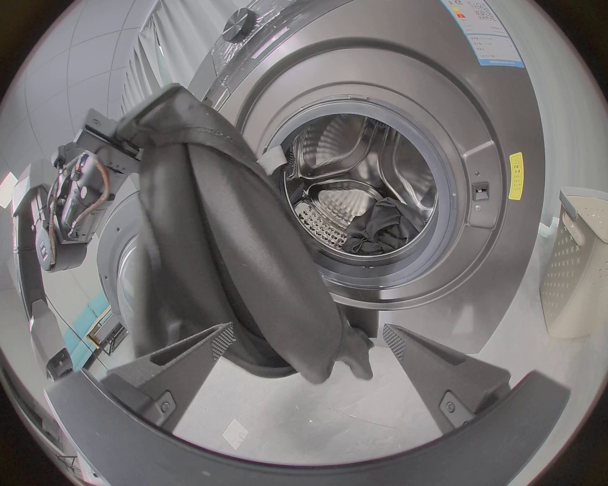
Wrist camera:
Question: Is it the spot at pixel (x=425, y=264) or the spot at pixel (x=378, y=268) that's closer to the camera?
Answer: spot at pixel (x=425, y=264)

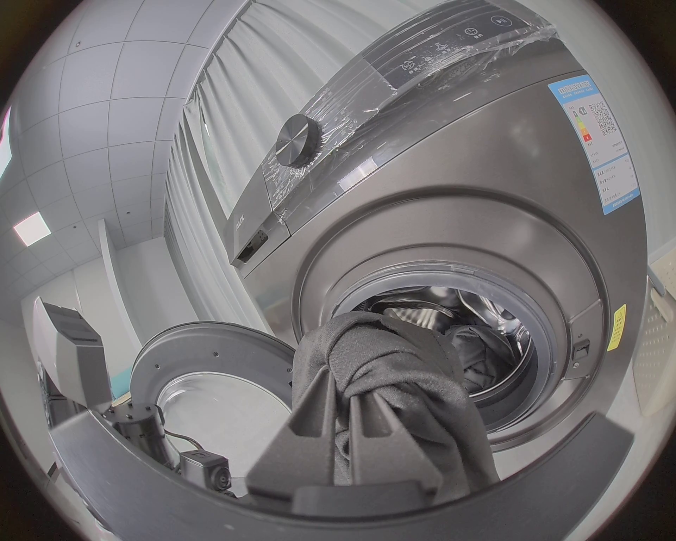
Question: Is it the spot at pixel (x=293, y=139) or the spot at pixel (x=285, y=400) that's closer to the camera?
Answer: spot at pixel (x=293, y=139)

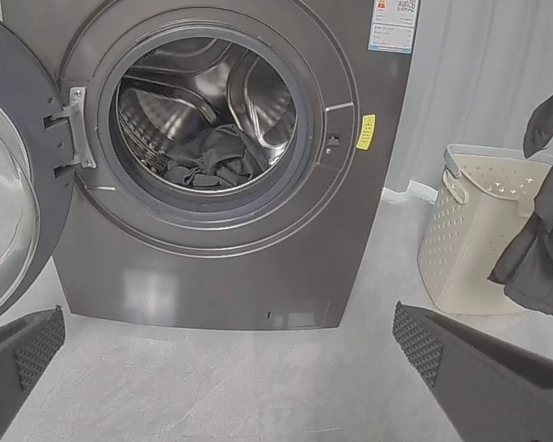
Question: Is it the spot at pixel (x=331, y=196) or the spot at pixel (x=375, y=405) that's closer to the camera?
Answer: spot at pixel (x=331, y=196)

